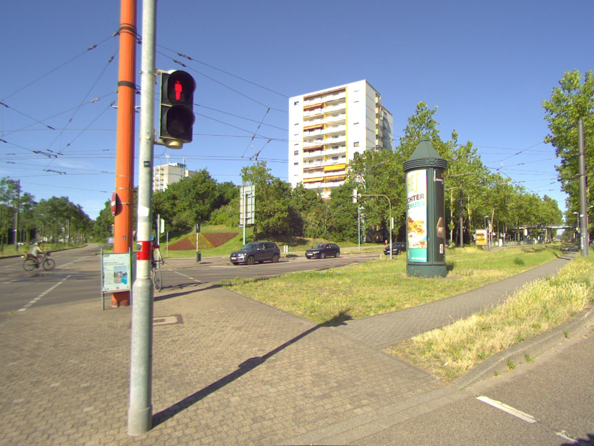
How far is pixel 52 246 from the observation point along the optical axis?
6231 centimetres

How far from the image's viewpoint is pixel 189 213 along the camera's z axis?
6820cm

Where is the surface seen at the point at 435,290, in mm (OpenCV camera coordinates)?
(3790, 1760, 9770)

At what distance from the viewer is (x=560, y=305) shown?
6648 millimetres

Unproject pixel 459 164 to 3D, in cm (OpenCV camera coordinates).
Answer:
(1818, -625, 3989)

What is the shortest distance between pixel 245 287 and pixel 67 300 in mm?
4837

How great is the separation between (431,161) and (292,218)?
46.3 metres

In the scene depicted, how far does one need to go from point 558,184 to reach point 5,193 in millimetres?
78075

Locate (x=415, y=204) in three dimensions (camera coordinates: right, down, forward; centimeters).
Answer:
(456, -68, 1384)

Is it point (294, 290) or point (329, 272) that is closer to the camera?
point (294, 290)

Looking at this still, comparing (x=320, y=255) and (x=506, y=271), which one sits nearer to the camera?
(x=506, y=271)

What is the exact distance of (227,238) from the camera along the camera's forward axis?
5539cm

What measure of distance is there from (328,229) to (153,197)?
93.1ft

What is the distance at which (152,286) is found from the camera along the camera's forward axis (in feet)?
40.5

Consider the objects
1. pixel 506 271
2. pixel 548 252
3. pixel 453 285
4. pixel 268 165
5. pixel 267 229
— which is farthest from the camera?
pixel 267 229

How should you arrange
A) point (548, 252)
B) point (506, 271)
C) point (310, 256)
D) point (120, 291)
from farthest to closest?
point (310, 256)
point (548, 252)
point (506, 271)
point (120, 291)

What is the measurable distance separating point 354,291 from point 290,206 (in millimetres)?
48457

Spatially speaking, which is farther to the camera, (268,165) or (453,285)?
(268,165)

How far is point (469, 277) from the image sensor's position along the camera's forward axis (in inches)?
480

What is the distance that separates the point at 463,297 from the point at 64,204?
246ft

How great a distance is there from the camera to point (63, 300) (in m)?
10.2

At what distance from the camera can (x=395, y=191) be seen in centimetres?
6754

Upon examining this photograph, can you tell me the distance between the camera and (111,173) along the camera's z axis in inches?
369
